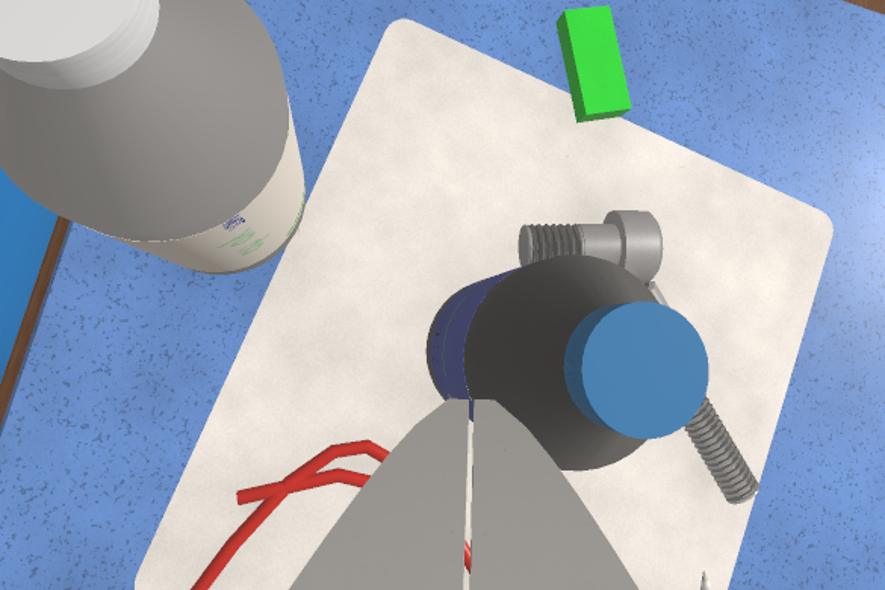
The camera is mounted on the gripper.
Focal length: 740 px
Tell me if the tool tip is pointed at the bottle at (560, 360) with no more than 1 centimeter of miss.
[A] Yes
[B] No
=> [B]
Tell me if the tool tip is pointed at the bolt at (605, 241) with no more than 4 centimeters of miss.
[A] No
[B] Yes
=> [A]
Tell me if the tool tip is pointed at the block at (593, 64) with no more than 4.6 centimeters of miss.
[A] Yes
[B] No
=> [B]
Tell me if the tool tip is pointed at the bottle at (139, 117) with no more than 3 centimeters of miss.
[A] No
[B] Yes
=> [A]
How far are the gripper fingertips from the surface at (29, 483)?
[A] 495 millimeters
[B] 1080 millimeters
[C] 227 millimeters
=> [C]
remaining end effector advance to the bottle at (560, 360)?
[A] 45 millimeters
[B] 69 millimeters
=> [A]
